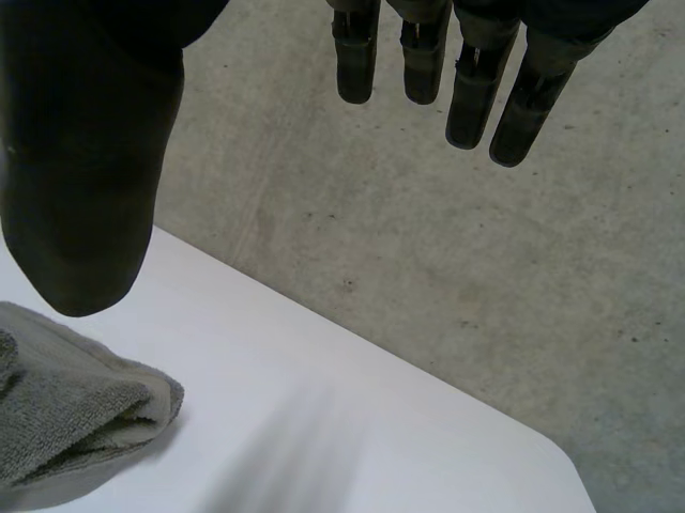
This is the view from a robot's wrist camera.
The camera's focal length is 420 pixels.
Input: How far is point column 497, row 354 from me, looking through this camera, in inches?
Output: 27.3
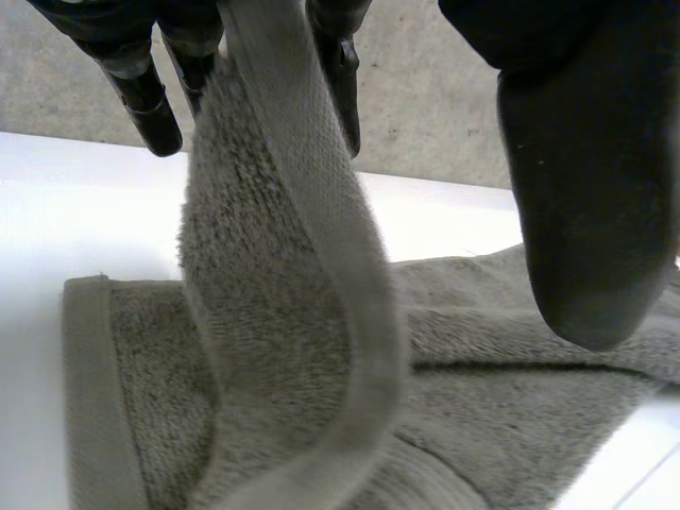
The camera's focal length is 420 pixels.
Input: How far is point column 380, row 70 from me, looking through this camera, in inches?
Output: 25.7
